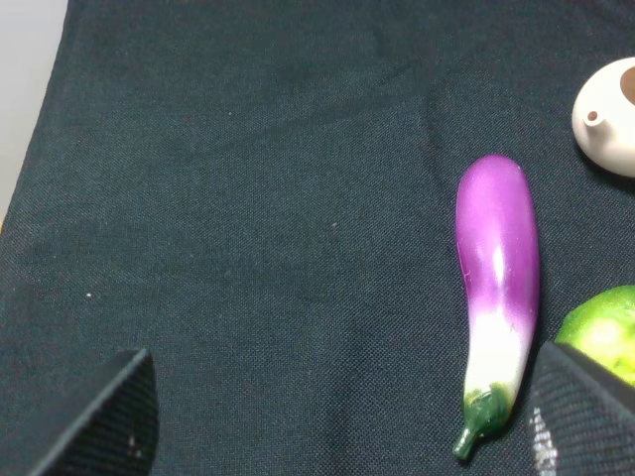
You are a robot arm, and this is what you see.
Is point x=122, y=123 nearer than 800 mm to the camera or not? Format: JSON
=> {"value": true}
What's the range from the camera to point x=80, y=43 in mm? Format: JSON
=> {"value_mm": 526}
How far is it from point x=324, y=295 over to point x=194, y=191 in mm? Format: JSON
=> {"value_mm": 126}
